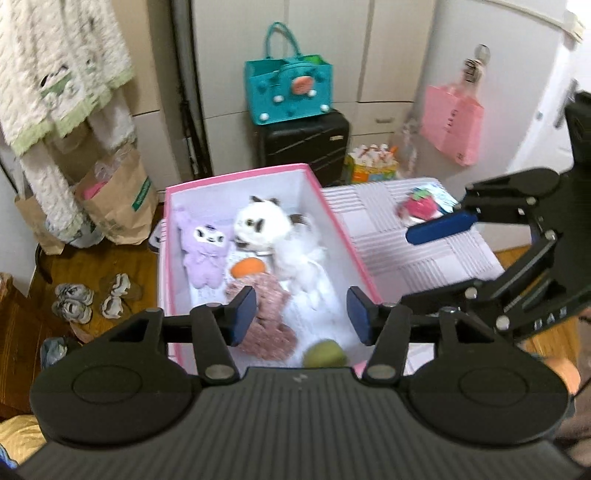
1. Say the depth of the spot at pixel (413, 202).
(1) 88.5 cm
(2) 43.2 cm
2
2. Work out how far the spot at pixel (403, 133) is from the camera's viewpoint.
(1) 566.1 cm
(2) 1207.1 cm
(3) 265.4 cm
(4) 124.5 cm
4
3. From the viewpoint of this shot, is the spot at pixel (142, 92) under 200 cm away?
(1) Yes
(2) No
1
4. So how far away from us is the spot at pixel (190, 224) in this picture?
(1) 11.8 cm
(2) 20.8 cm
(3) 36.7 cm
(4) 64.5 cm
3
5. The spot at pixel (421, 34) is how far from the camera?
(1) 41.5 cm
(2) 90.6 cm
2
